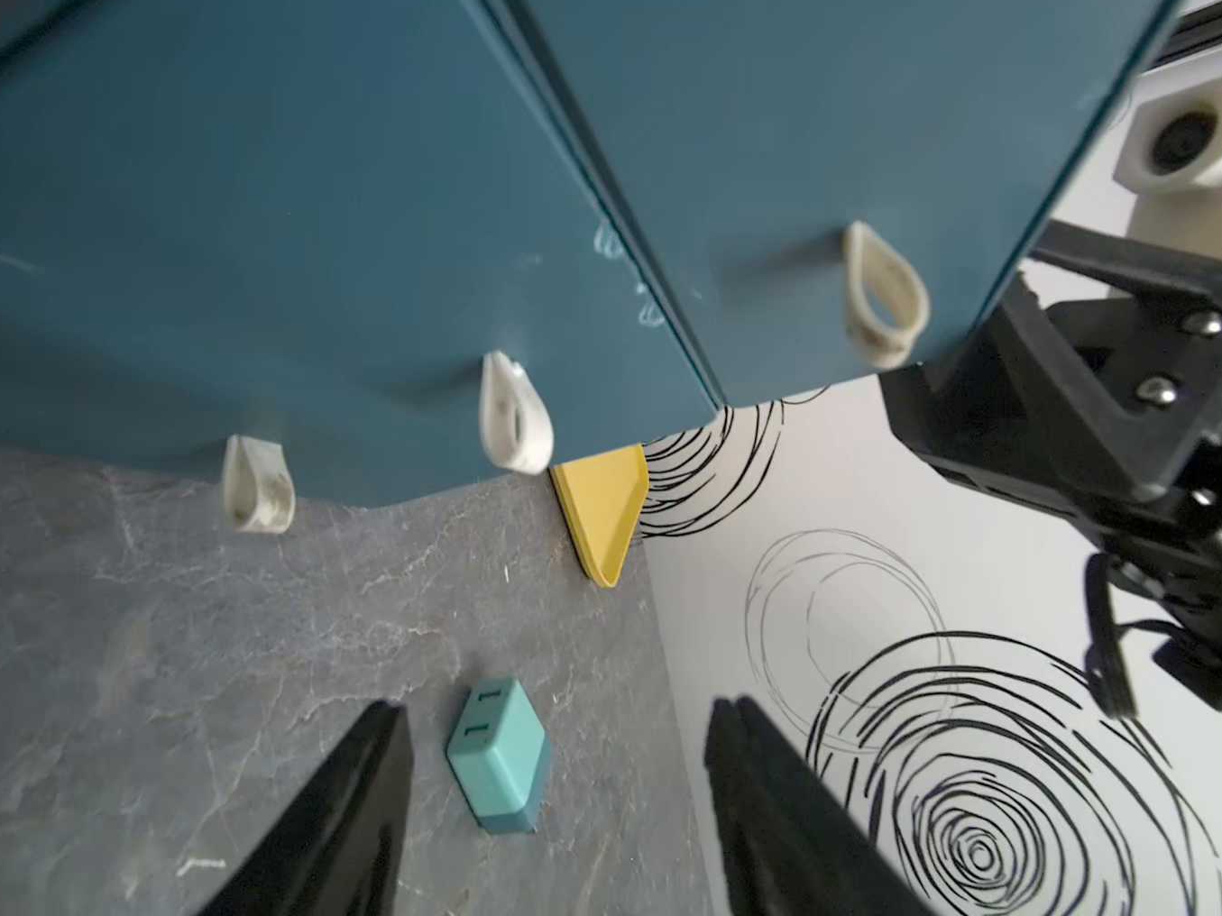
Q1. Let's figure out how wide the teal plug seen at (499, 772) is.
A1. 1.8 inches

